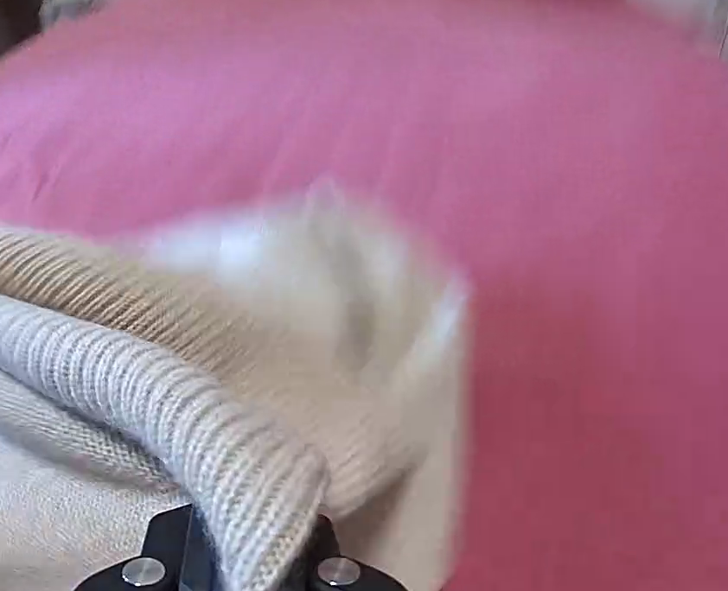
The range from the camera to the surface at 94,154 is 18.5 in.
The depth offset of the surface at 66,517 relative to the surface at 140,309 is -1.1 in.
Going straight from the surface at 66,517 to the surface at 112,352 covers 1.8 in.
